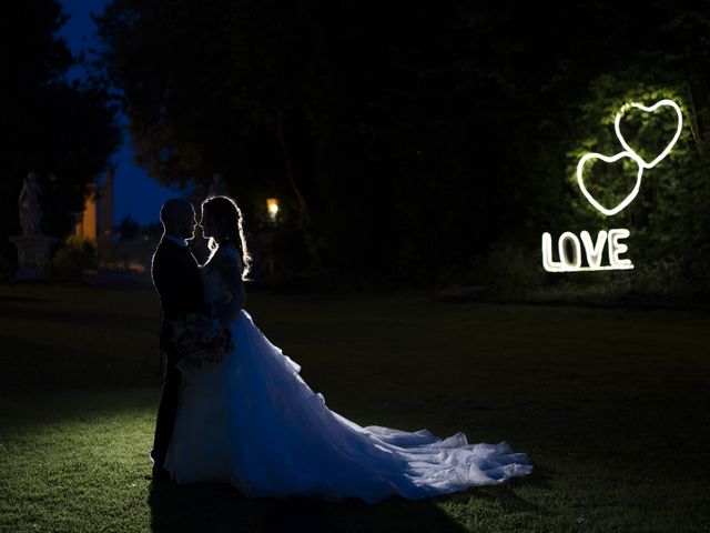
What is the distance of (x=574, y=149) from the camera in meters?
22.6

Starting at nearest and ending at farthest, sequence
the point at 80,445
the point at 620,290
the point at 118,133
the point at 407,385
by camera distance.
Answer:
the point at 80,445 → the point at 407,385 → the point at 620,290 → the point at 118,133

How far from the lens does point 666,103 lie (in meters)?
20.4

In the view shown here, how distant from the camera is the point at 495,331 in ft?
52.3

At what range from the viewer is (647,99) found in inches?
824

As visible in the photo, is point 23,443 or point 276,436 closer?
point 276,436

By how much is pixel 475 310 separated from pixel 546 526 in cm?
1460

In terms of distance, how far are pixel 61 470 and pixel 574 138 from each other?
18.4 meters

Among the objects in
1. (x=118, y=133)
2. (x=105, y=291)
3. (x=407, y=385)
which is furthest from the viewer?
(x=118, y=133)

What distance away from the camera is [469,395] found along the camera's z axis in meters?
9.56

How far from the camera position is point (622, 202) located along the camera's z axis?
20969 mm

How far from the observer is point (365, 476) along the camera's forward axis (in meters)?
5.85

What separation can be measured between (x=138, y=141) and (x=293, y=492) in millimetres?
38155

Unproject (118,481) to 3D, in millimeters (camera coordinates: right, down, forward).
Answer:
(-1545, 1400, 6180)

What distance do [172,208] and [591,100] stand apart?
1752 cm

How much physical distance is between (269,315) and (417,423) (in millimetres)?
12525

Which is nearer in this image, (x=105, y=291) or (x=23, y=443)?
(x=23, y=443)

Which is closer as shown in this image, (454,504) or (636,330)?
(454,504)

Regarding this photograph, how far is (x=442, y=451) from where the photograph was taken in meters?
6.63

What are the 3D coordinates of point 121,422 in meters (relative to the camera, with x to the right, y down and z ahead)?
(-2.04, 1.36, 8.27)

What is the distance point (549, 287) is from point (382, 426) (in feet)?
46.2

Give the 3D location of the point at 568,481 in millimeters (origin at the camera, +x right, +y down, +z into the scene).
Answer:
(1357, 1364, 6020)

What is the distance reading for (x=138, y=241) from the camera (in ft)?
176
